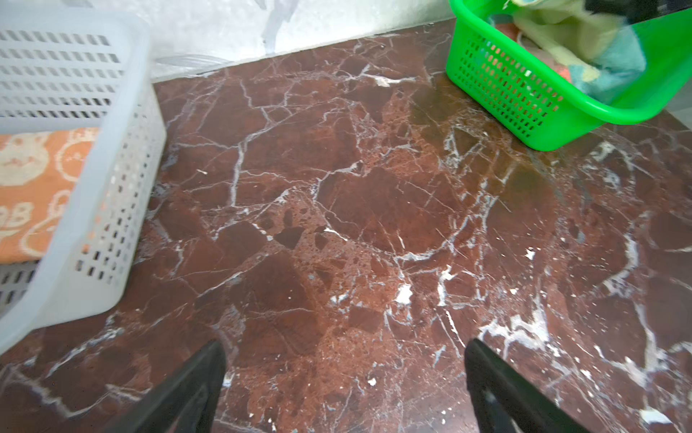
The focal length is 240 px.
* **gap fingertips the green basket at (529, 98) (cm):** 34.9
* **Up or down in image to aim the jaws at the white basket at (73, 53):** up
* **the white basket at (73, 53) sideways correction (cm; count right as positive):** -25.5
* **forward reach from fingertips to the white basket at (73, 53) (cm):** 21.2
